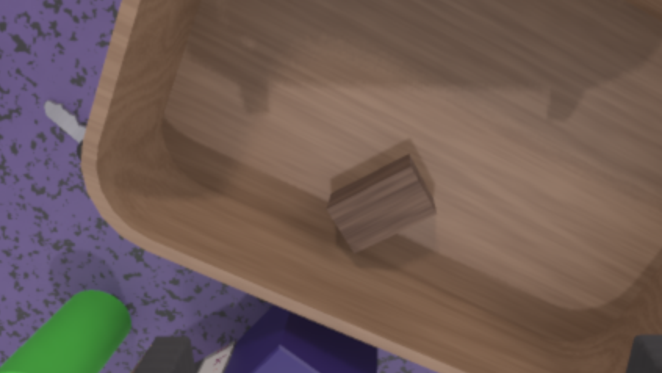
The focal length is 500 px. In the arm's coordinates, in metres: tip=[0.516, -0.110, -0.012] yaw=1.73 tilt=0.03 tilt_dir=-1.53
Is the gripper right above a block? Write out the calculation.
Block: pixel (381, 204)
Where the gripper would land: (402, 214)
Offset right in the image ~ -0.008 m
Offset up in the image ~ 0.004 m
Image right, in the arm's axes = (cos(yaw), sin(yaw)) = (cos(1.73), sin(1.73)) = (-0.159, 0.987)
Image up, in the arm's axes = (-sin(yaw), cos(yaw)) = (-0.987, -0.159)
Move = offset right * image right + offset up * image up = -0.008 * (-0.159, 0.987) + 0.004 * (-0.987, -0.159) = (-0.003, -0.009) m
New position = tip + move = (0.516, -0.110) + (-0.003, -0.009) = (0.513, -0.119) m
Distance to move = sqrt((-0.003)**2 + (-0.009)**2) = 0.009 m
Lined up (within 0.02 m)? 0.009 < 0.02, so yes
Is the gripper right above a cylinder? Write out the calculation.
Cylinder: pixel (57, 364)
Where the gripper would land: (402, 214)
Offset right in the image ~ -0.136 m
Offset up in the image ~ -0.055 m
Image right, in the arm's axes = (cos(yaw), sin(yaw)) = (cos(1.73), sin(1.73)) = (-0.159, 0.987)
Image up, in the arm's axes = (-sin(yaw), cos(yaw)) = (-0.987, -0.159)
Move = offset right * image right + offset up * image up = -0.136 * (-0.159, 0.987) + (-0.055) * (-0.987, -0.159) = (0.076, -0.125) m
New position = tip + move = (0.516, -0.110) + (0.076, -0.125) = (0.592, -0.235) m
Distance to move = sqrt(0.076**2 + (-0.125)**2) = 0.146 m
Lined up (within 0.02 m)? 0.146 >= 0.02, so no
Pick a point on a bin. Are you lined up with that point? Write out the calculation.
Bin: pixel (503, 90)
Where the gripper would land: (402, 214)
Offset right in the image ~ 0.039 m
Offset up in the image ~ 0.046 m
Image right, in the arm's axes = (cos(yaw), sin(yaw)) = (cos(1.73), sin(1.73)) = (-0.159, 0.987)
Image up, in the arm's axes = (-sin(yaw), cos(yaw)) = (-0.987, -0.159)
Move = offset right * image right + offset up * image up = 0.039 * (-0.159, 0.987) + 0.046 * (-0.987, -0.159) = (-0.052, 0.031) m
New position = tip + move = (0.516, -0.110) + (-0.052, 0.031) = (0.464, -0.079) m
Distance to move = sqrt((-0.052)**2 + 0.031**2) = 0.061 m
Lined up (within 0.02 m)? 0.061 >= 0.02, so no
